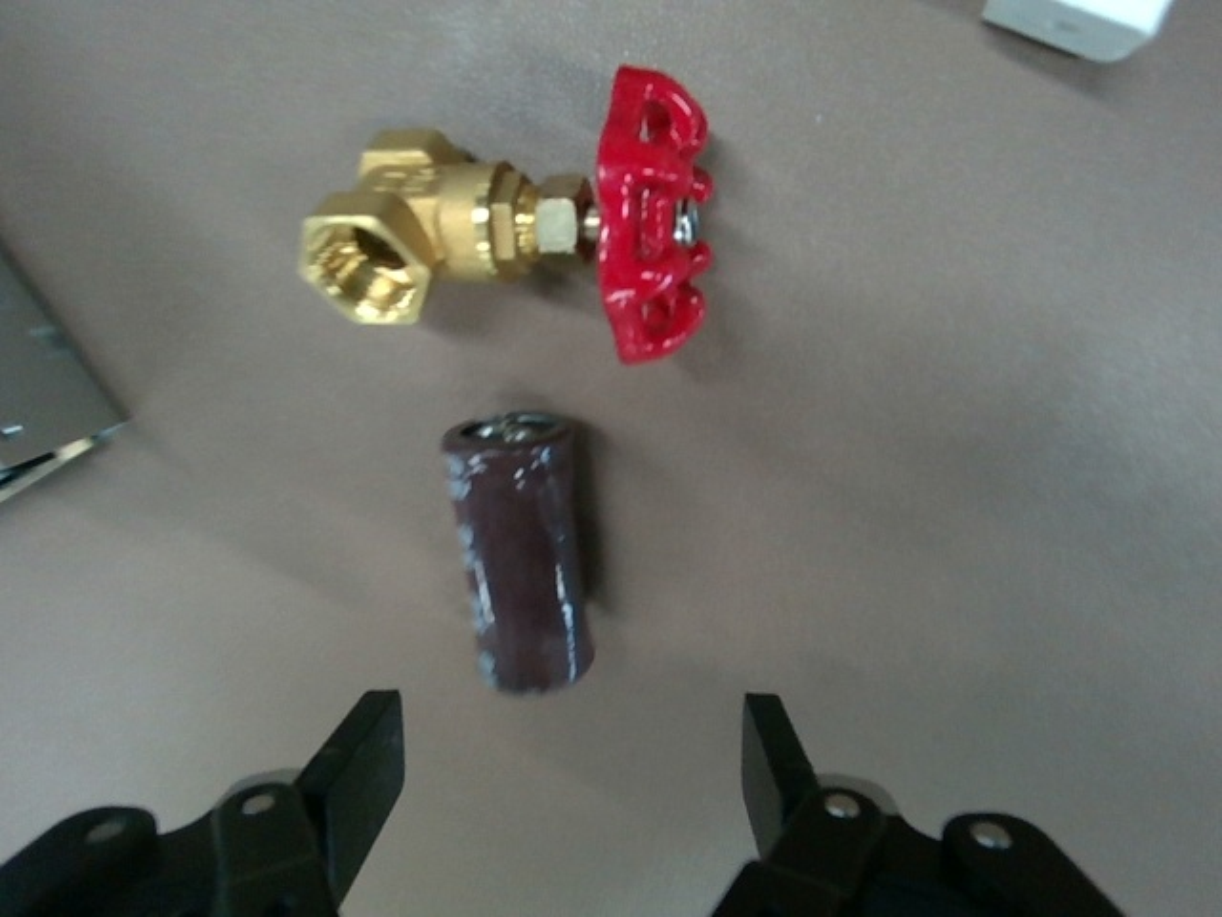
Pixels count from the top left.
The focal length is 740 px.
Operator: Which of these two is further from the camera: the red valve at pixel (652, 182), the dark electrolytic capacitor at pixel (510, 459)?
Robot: The dark electrolytic capacitor.
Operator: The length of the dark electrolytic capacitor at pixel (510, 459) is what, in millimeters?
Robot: ~65 millimeters.
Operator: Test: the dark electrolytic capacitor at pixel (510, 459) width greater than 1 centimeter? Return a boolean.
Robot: True
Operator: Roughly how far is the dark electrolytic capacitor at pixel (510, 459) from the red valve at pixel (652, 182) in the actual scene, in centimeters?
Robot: ~7 centimeters.
